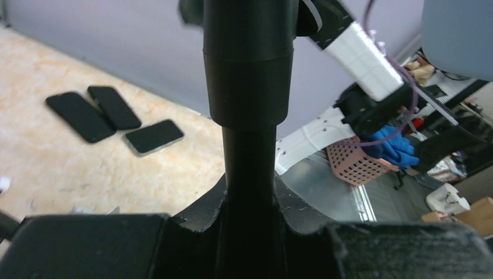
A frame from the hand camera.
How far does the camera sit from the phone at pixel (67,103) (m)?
0.574m.
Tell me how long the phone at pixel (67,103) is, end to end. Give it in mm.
151mm.
